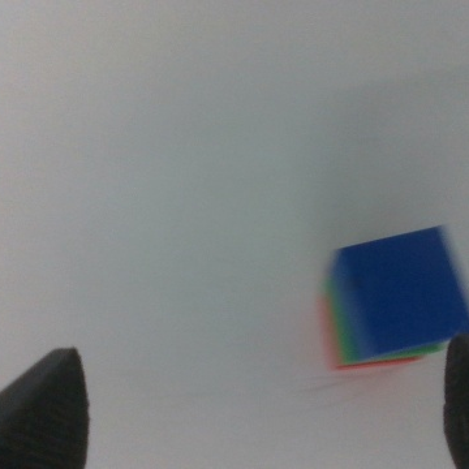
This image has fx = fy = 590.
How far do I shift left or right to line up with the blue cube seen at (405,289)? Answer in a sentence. I'd say 2.6 inches to the right.
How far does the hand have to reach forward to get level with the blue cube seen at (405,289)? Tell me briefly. Looks like 5.6 inches.
